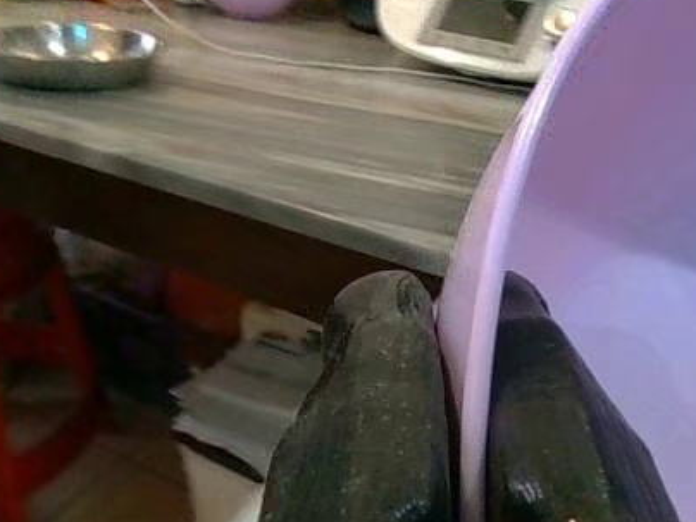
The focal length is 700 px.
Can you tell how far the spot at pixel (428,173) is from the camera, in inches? The depth is 18.6 inches.
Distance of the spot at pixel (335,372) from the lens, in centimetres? I'd say 7.0 centimetres.
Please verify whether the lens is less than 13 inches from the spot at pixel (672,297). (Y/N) Y
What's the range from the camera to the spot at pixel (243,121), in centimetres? The spot at pixel (243,121) sits about 54.3 centimetres away.
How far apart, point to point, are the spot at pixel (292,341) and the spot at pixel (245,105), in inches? They're about 21.7 inches apart.
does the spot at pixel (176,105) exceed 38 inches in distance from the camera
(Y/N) N
